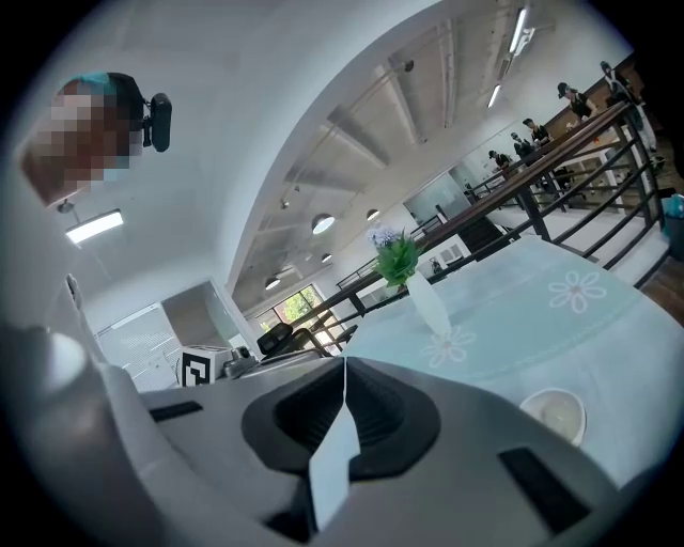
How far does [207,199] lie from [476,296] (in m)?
3.23

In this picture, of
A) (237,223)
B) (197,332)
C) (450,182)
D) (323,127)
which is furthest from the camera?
(450,182)

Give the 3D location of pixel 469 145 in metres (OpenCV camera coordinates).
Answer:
(4.142, -4.271, 3.590)

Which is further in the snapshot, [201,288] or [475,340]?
[201,288]

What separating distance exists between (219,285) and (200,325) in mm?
1438

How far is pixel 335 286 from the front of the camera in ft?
19.45

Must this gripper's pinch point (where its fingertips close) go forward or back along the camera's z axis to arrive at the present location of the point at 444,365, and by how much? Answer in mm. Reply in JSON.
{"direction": "forward", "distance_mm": 230}

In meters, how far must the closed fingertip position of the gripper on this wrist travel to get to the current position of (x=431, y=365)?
0.40

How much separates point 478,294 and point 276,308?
547.9 cm

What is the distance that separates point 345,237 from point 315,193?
2.20m

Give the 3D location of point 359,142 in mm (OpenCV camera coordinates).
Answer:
(417, -3377, 3383)

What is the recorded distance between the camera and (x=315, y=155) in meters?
2.92

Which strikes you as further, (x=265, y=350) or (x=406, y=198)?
(x=406, y=198)

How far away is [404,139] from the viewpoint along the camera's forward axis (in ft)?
12.98

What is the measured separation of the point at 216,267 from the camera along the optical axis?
249.9 centimetres

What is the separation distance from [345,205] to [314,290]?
3.18 meters

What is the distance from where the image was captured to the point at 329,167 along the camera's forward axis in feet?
11.56

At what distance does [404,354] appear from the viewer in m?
0.49

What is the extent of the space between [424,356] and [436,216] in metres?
6.09

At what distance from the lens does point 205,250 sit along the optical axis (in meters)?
2.50

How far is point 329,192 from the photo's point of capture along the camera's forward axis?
4210 millimetres

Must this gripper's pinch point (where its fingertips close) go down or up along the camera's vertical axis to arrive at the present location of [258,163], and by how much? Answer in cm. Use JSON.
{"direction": "up", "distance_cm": 113.5}

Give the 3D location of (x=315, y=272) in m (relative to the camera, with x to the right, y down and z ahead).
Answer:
(-1.001, -0.113, 5.842)

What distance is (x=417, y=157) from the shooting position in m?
4.55

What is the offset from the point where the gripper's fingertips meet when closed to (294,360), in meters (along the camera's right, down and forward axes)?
(-0.055, 0.055, 0.080)

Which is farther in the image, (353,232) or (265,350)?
(353,232)

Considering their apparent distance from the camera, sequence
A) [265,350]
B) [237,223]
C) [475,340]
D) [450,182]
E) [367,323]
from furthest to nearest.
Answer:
[450,182] → [237,223] → [265,350] → [367,323] → [475,340]
